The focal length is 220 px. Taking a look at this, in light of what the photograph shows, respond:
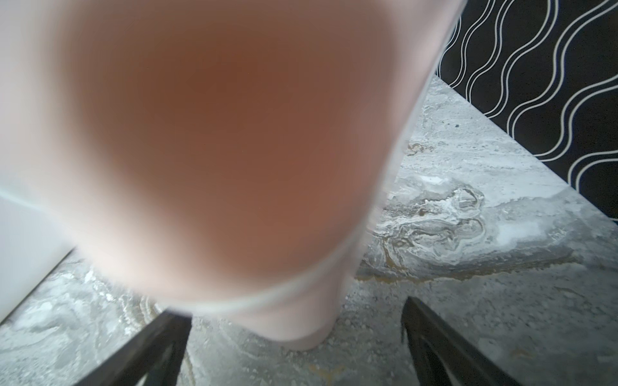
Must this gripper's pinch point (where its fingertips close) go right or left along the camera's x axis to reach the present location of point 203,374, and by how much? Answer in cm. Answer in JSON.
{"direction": "left", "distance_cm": 5.6}

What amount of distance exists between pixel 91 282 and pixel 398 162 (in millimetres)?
275

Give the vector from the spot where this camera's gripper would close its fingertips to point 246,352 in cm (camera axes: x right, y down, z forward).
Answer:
(-3.3, 4.0, 3.4)

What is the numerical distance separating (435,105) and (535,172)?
0.12m

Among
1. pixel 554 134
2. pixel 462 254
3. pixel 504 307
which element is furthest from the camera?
pixel 554 134

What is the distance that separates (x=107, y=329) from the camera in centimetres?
14.4

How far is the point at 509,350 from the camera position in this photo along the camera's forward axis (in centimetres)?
11.8

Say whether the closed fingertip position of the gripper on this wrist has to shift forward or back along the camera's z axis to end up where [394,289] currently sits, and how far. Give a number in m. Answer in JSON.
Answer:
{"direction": "forward", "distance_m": 0.047}

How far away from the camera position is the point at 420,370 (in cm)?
8.4

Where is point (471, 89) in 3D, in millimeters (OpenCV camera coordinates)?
(202, -109, 254)

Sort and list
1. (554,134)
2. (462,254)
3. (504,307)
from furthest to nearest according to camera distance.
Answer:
(554,134) → (462,254) → (504,307)

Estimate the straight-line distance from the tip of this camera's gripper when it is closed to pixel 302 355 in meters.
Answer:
0.05

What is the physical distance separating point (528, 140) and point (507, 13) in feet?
0.38

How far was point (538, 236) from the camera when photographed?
15.4 cm

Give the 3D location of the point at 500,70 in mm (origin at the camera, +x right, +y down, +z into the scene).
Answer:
(206, -112, 220)

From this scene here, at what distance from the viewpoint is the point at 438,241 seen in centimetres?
15.8

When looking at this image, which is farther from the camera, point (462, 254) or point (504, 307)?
point (462, 254)

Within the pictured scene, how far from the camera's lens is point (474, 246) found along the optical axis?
15.4 centimetres

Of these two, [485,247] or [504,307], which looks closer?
[504,307]

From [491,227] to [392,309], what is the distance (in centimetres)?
9.9

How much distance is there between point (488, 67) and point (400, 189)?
171 millimetres

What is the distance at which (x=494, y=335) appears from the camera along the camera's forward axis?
4.83 inches

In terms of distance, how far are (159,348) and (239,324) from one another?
0.232 ft

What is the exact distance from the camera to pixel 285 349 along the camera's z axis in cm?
12.8

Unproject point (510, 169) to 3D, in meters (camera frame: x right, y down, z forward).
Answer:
(0.189, -0.016, 0.193)

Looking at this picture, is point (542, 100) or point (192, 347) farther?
point (542, 100)

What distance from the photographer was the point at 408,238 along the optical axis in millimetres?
162
